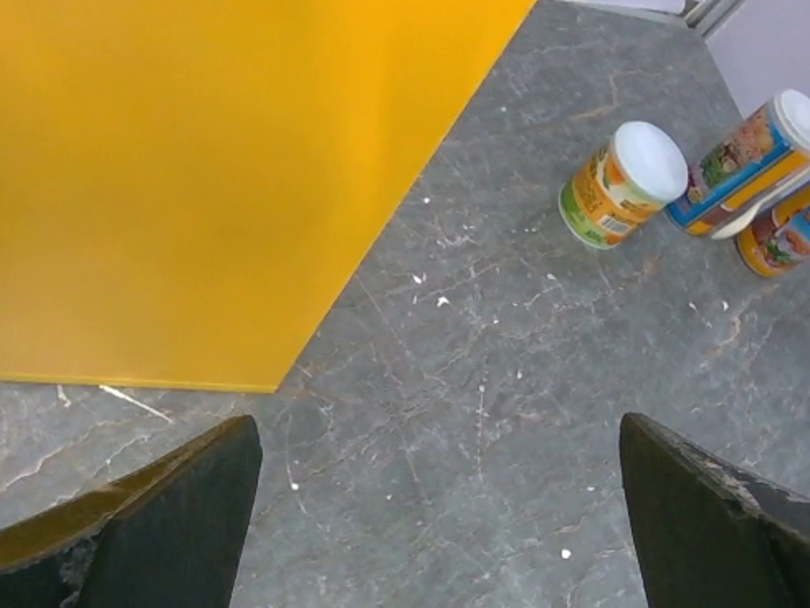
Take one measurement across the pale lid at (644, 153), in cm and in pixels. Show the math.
Real size ~ 7.5 cm
Edges: (619, 128), (683, 192)
Size in pixels = sqrt((683 - 619)**2 + (192 - 128)**2) = 91 px
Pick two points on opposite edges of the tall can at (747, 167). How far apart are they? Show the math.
Real size ~ 5.9 cm
Edges: (727, 136), (762, 189)
Size in pixels = sqrt((762 - 727)**2 + (189 - 136)**2) = 64 px
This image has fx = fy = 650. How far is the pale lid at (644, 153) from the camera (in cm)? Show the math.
Depth = focal length * real size / size in pixels = 650 * 7.5 / 91 = 53.6 cm
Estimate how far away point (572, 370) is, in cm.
51.8
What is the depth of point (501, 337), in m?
0.50
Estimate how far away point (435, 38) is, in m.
0.16
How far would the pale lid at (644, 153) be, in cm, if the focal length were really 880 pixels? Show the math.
Depth = focal length * real size / size in pixels = 880 * 7.5 / 91 = 72.5 cm
